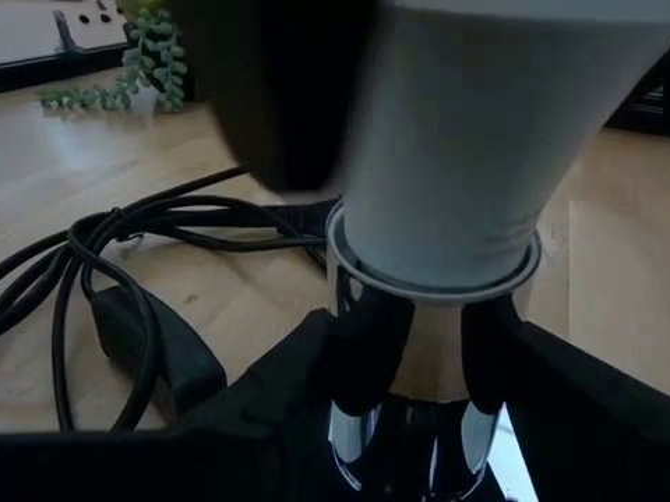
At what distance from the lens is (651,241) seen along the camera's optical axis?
0.231 m

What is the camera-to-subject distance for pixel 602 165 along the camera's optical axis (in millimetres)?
316

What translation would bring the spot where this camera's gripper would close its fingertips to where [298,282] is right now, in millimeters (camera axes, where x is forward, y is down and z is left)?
(92, -6, 36)

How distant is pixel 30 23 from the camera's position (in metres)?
0.680

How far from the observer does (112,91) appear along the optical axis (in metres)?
0.388

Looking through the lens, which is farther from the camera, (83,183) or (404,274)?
(83,183)

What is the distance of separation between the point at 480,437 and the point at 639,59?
0.249 ft

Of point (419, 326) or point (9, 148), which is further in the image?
point (9, 148)

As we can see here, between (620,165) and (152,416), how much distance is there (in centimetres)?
33.9

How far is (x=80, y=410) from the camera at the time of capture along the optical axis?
0.147 meters

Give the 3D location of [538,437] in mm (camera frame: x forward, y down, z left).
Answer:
(80, 34, -38)

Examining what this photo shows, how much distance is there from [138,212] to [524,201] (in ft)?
0.620

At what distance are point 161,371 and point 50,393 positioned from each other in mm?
53

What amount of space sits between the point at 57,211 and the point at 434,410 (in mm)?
238

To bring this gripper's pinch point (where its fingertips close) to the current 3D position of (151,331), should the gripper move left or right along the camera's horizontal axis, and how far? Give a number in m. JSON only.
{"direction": "left", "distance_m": 0.072}

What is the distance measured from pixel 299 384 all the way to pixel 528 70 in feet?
0.177

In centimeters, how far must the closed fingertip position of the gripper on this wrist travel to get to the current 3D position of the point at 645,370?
11.0

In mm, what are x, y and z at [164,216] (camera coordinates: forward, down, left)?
(219, -16, 79)

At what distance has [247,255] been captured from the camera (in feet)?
0.709

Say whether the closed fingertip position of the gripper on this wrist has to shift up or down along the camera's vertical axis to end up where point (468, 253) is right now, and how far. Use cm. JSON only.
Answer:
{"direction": "up", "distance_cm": 2.0}

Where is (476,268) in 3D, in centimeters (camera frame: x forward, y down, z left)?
(6.7, 0.3, -2.2)

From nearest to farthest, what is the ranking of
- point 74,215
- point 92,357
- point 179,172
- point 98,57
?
point 92,357
point 74,215
point 179,172
point 98,57

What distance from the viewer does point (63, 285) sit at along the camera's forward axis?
183mm

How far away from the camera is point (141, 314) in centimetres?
14.0

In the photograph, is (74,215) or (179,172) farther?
(179,172)

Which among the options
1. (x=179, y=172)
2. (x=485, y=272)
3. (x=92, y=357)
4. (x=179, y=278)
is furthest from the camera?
(x=179, y=172)

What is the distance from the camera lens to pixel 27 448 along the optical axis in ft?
0.123
